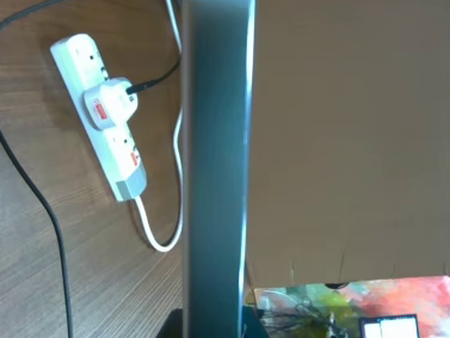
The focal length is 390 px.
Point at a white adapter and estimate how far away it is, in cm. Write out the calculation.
Pixel: (106, 106)
Endpoints: (77, 35), (143, 189)
Size in the image = sqrt((143 - 77)^2 + (189 - 35)^2) = 168 px
True size: about 20.2 cm
Depth = focal length * true size / size in the image = 390 * 20.2 / 168 = 46.9 cm
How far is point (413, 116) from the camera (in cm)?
75.8
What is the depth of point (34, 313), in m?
0.365
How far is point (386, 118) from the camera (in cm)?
77.2
